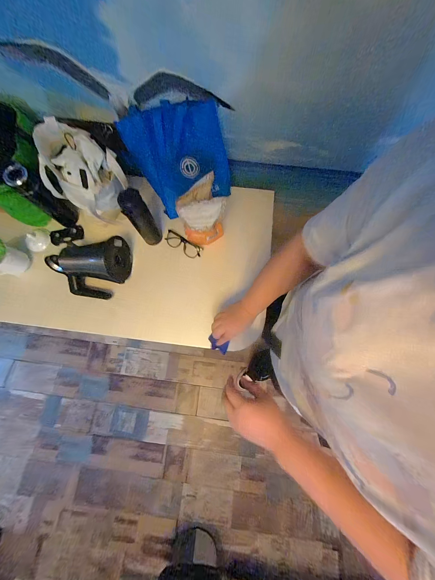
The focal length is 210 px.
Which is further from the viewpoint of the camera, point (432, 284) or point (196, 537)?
point (196, 537)

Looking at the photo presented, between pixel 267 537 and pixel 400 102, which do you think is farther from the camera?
pixel 267 537

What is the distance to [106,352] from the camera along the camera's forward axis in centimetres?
132.7

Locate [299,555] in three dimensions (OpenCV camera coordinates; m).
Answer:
(0.397, 1.289, 1.014)

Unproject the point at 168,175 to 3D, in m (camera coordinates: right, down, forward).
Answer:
(-0.156, -0.364, 0.663)

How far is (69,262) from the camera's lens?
0.629 m

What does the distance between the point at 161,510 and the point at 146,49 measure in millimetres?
1827

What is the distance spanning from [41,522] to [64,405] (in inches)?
22.42

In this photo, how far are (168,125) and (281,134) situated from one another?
13.59 inches

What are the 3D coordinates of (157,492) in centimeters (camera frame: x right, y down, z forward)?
(-32.7, 110.6, 114.2)

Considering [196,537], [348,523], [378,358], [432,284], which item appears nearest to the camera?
[432,284]

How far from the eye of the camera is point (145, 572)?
101.9 centimetres

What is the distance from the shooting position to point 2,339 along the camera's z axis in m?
1.302

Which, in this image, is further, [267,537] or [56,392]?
[56,392]

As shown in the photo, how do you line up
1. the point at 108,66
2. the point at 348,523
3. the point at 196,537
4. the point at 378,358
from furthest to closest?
the point at 196,537 > the point at 108,66 > the point at 348,523 > the point at 378,358

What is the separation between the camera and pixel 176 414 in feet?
4.055

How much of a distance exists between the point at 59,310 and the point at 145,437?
95.6cm

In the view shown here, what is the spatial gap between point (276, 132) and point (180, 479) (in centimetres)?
164.8

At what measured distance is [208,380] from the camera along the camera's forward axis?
1312 millimetres

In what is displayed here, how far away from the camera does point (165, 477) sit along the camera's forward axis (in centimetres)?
115.5

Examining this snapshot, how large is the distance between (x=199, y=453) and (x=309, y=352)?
125.3 centimetres

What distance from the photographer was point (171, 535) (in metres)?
1.073

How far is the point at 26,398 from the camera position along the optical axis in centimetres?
124.2
